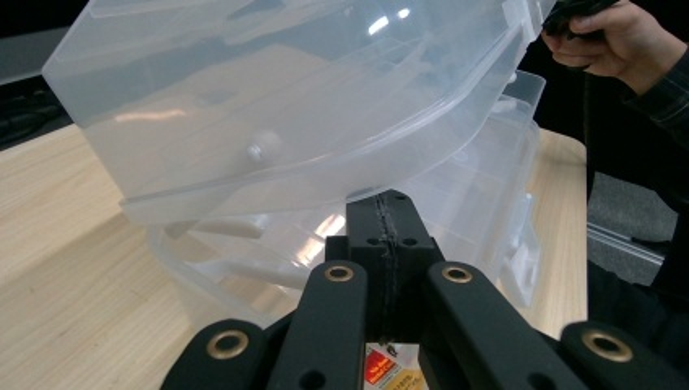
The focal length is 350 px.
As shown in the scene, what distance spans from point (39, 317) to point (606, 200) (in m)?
1.763

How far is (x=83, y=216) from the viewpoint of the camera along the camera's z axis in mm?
328

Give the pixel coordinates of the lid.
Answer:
(285, 98)

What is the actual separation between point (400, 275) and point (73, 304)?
11.39 inches

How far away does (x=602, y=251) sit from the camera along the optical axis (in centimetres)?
121.6

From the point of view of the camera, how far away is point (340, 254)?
0.087 metres

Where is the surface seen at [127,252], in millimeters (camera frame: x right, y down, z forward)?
(-186, 51, 302)

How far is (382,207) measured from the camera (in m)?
0.101

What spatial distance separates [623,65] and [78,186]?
1.931 ft

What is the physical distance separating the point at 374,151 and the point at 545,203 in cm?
39.4

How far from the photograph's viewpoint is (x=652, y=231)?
4.338ft

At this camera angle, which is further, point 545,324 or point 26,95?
point 26,95

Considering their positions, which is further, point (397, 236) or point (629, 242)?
point (629, 242)

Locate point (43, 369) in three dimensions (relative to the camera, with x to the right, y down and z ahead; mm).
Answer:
(-195, 115, 228)

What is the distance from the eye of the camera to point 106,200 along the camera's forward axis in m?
0.346

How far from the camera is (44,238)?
30.5 cm

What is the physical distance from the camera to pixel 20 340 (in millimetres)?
240

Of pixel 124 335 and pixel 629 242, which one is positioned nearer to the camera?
pixel 124 335
